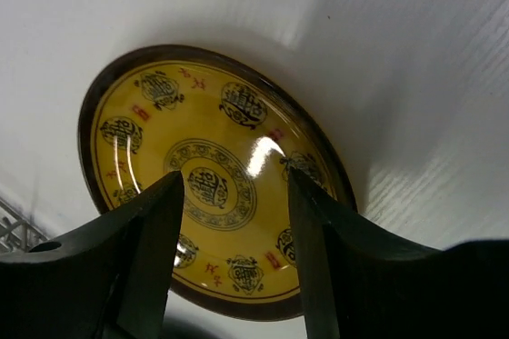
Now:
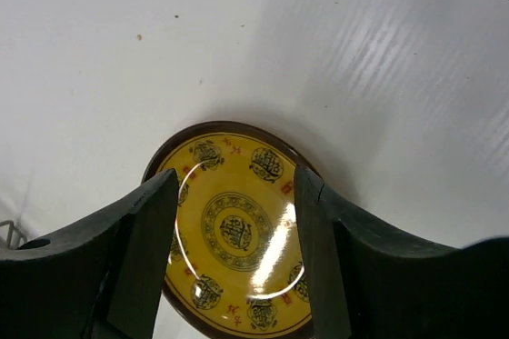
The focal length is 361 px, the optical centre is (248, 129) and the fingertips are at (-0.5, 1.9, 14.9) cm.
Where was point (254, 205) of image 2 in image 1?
[229, 156]
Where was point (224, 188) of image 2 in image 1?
[188, 134]
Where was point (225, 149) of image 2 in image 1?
[184, 83]
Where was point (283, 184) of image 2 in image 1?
[267, 131]
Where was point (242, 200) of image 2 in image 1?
[212, 149]
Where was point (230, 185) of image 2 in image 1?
[195, 130]
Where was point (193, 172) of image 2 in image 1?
[144, 111]
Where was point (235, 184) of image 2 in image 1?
[202, 130]
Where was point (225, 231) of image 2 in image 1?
[195, 185]
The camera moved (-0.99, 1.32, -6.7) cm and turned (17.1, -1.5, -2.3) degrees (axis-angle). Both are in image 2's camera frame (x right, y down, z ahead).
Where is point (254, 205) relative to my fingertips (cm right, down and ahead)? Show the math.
Same point in image 1: (229, 156)
Lens distortion: small
Corrected for the turn = (229, 156) rotated by (-17.1, 1.5, 2.3) degrees = (234, 270)
Parallax in y = 270 - 205 = 65 px
Pixels from centre = 270 - 129 = 141 px
Depth = (focal length · move down - pixels from centre · move ahead) / parallax = (361 · 1.32 - 141 · (-6.7)) / 65 = (476.52 - (-944.7)) / 65 = 1421.22 / 65 = 21.9 cm
Right of the camera = (x - centre x) · depth / focal length = (254 - 248) · 21.9 / 361 = 0.4 cm
Down from the camera = (y - centre y) · depth / focal length = (205 - 129) · 21.9 / 361 = 4.6 cm
From the fingertips = (right, down, depth) - fingertips = (0.4, 4.6, 21.9) - (-0.5, 1.9, 14.9) = (0.9, 2.7, 7.0) cm
Between the fingers? no
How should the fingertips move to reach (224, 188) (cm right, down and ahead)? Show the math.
Same point in image 1: (188, 134)
Lens distortion: small
Corrected for the turn = (188, 134) rotated by (-17.1, 1.5, 2.3) degrees = (193, 243)
Parallax in y = 243 - 188 = 55 px
Pixels from centre = 243 - 129 = 114 px
Depth = (focal length · move down - pixels from centre · move ahead) / parallax = (361 · 1.32 - 114 · (-6.7)) / 55 = (476.52 - (-763.8)) / 55 = 1240.32 / 55 = 22.6 cm
Right of the camera = (x - centre x) · depth / focal length = (224 - 248) · 22.6 / 361 = -1.5 cm
Down from the camera = (y - centre y) · depth / focal length = (188 - 129) · 22.6 / 361 = 3.7 cm
From the fingertips = (right, down, depth) - fingertips = (-1.5, 3.7, 22.6) - (-0.5, 1.9, 14.9) = (-1.0, 1.8, 7.7) cm
Between the fingers? no
